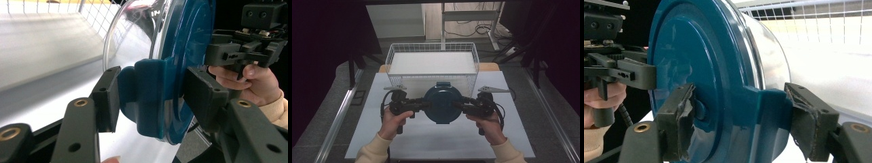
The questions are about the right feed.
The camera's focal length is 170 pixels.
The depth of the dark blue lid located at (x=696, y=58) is 3.8 inches.
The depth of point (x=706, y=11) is 3.4 inches.
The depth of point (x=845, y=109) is 10.5 inches.
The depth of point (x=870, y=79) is 11.1 inches.
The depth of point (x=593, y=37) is 7.1 inches.
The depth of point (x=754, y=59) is 2.9 inches.
